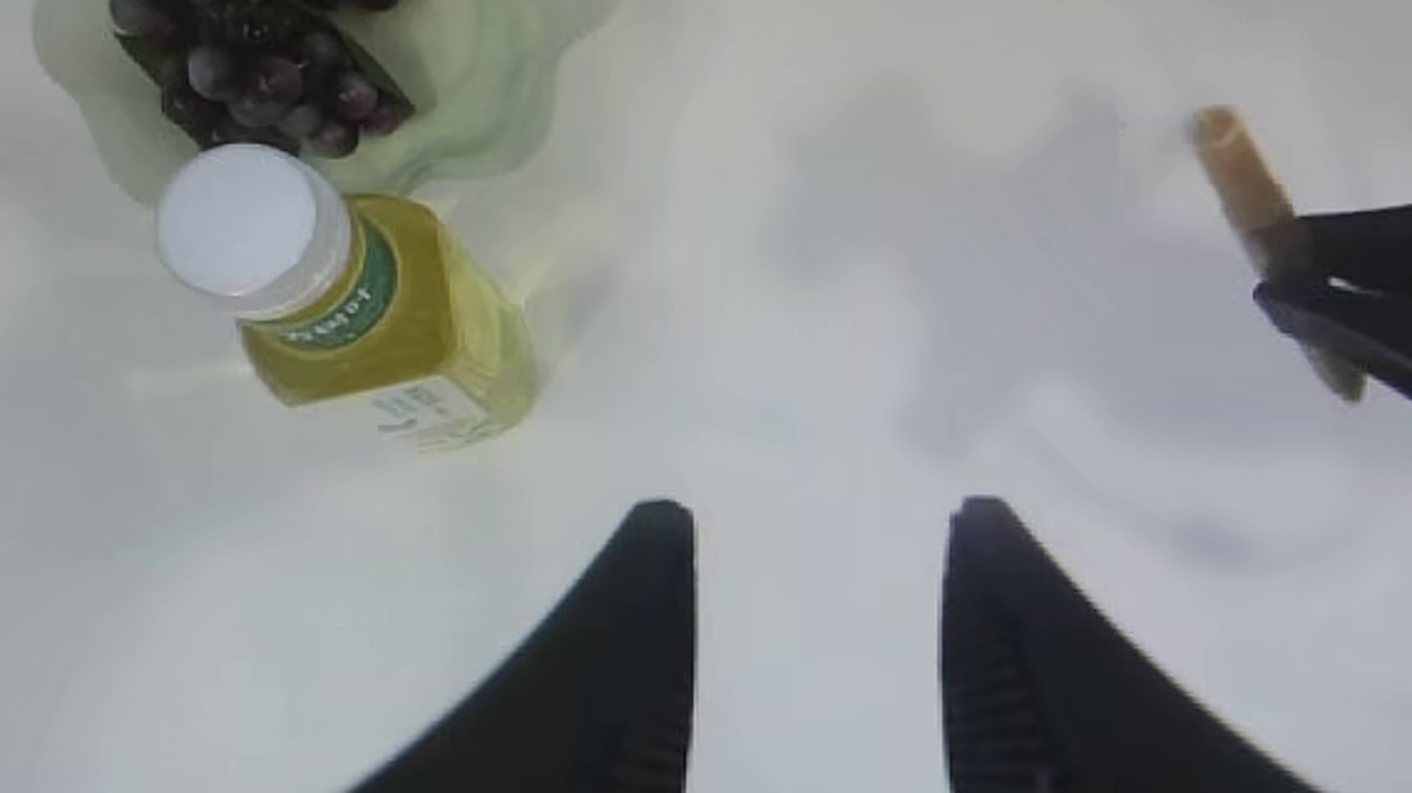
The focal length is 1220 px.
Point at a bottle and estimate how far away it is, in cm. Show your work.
Position in the image: (356, 302)
Edges: (307, 403), (385, 196)
Apparent size = √((385 − 307)² + (403 − 196)²) = 221 px
True size ≈ 6.4 cm
Depth = focal length × true size / apparent size = 1220 × 6.4 / 221 = 35.3 cm
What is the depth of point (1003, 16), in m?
0.533
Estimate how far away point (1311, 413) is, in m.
0.487
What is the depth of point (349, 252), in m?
0.311
